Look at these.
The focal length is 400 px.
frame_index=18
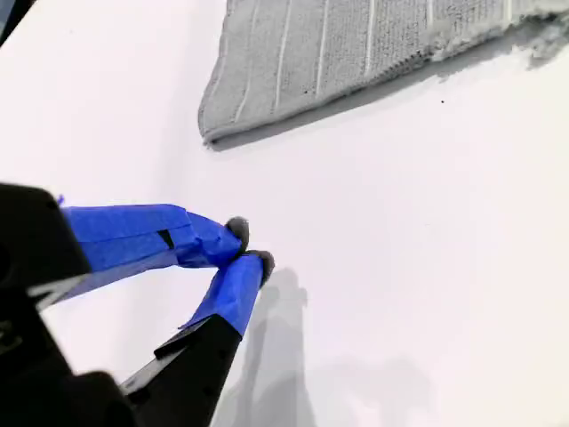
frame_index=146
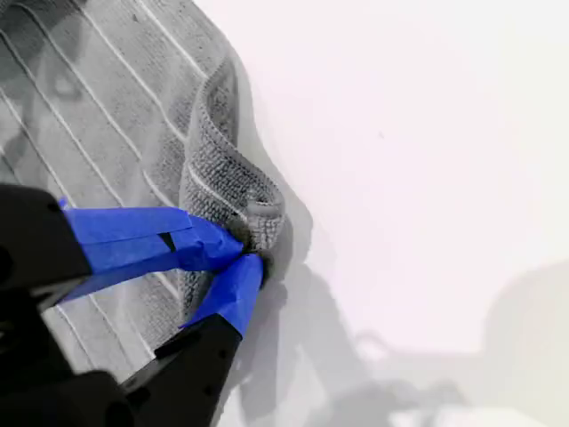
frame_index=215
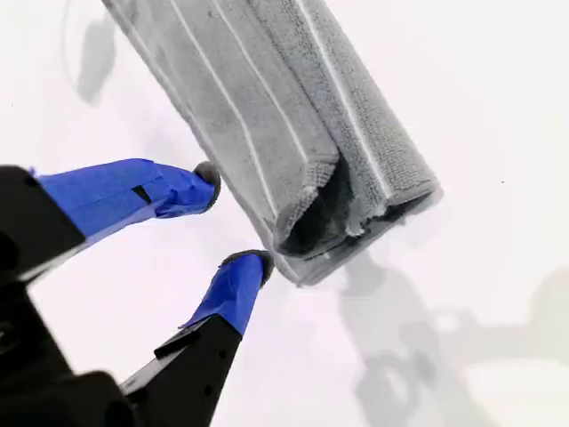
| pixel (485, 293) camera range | 197 mm. |
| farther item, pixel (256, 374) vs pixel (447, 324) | Pixel (256, 374). |
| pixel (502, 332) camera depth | 195 mm. |
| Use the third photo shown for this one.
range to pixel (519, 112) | 178 mm. |
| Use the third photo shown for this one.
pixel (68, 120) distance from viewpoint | 410 mm. |
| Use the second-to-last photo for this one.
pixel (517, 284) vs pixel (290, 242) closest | Pixel (517, 284). |
